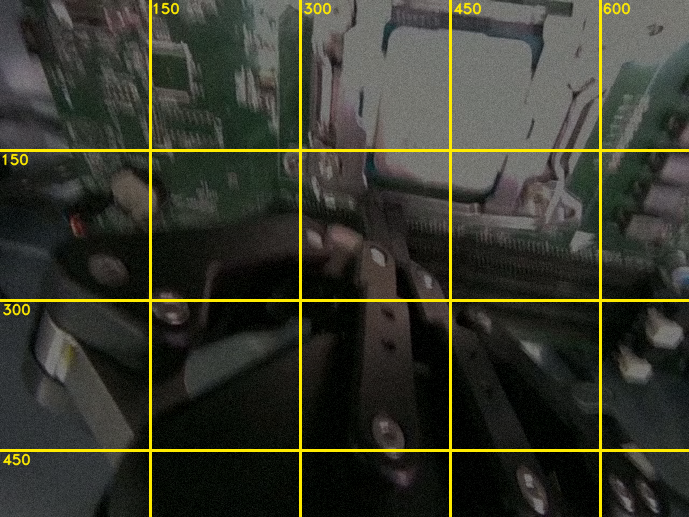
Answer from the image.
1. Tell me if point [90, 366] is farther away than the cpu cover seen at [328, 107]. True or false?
False
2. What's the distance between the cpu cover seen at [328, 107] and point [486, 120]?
4.7 cm
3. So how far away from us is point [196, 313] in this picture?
7.3 cm
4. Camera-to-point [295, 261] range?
10.3 cm
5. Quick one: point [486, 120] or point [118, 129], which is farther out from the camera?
Point [118, 129]
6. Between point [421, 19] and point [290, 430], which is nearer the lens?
Point [290, 430]
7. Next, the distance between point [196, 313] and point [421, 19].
9.5 cm
